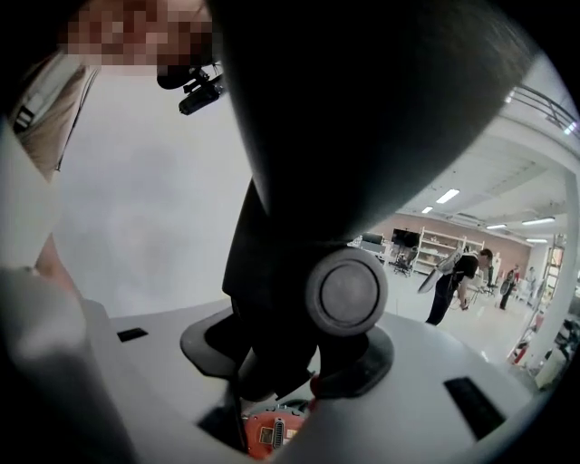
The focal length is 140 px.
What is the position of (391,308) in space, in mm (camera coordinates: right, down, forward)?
(2028, 1580, 2159)

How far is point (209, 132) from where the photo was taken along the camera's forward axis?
62.7cm

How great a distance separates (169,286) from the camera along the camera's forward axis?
0.601m

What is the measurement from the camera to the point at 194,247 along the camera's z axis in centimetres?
70.6

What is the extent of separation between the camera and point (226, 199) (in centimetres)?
80.9

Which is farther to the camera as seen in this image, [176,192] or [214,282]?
[214,282]

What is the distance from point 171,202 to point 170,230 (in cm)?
14.9

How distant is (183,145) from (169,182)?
0.211m

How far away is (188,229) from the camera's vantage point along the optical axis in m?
0.668

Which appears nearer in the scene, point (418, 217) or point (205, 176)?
point (205, 176)

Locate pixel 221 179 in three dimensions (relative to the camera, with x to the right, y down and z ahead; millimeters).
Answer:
(-425, -308, 759)

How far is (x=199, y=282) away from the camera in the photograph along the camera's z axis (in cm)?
75.4

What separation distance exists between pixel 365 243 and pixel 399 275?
201.4 cm

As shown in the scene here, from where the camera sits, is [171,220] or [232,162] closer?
[171,220]

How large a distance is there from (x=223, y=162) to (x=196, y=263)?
2.091ft

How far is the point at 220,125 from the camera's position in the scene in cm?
65.8

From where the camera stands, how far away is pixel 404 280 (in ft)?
12.137

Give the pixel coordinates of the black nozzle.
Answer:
[363, 110]
